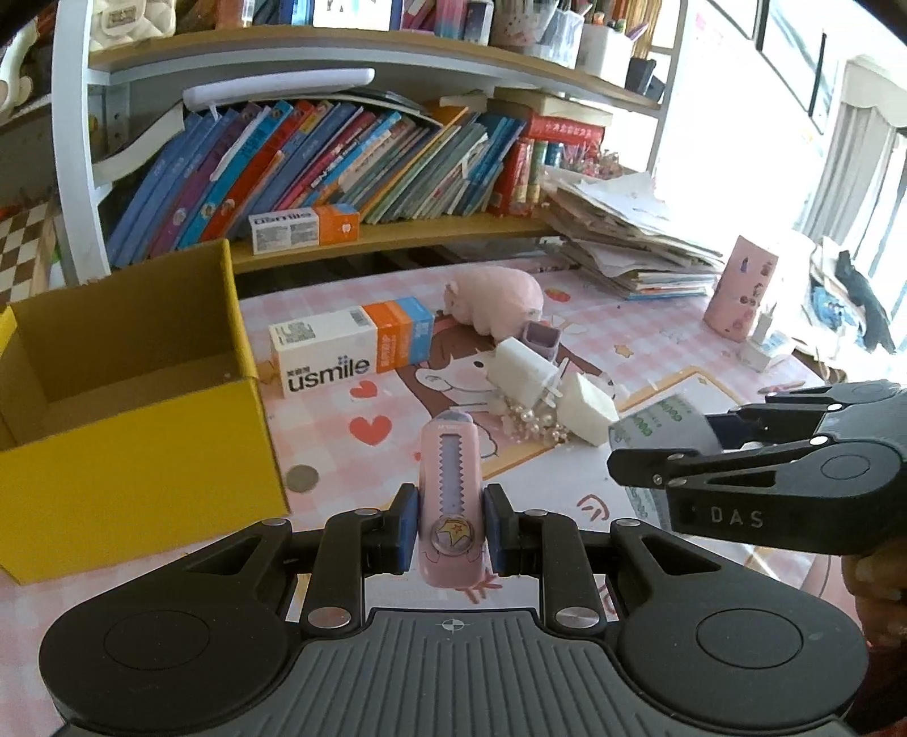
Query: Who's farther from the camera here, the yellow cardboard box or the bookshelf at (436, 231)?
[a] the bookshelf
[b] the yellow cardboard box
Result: [a]
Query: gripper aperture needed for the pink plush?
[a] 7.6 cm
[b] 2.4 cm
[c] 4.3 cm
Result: [a]
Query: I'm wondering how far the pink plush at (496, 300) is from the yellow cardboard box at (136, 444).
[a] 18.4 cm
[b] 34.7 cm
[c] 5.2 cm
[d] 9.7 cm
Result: [b]
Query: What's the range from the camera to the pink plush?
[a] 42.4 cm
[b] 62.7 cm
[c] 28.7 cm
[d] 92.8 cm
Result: [a]
